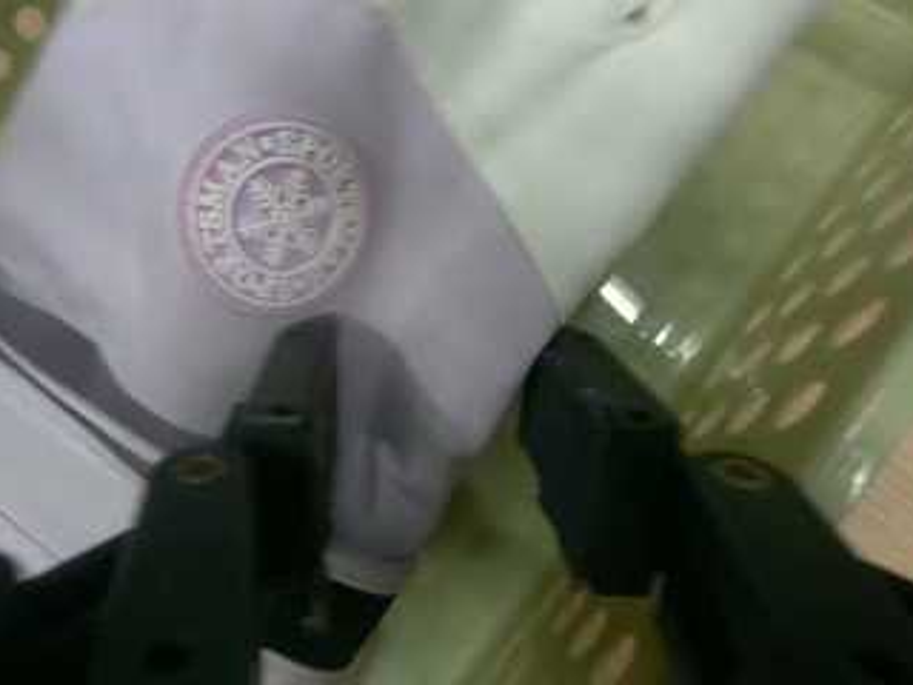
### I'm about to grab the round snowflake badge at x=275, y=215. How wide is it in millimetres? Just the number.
27

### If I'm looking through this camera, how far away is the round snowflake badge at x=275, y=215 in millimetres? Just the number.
90

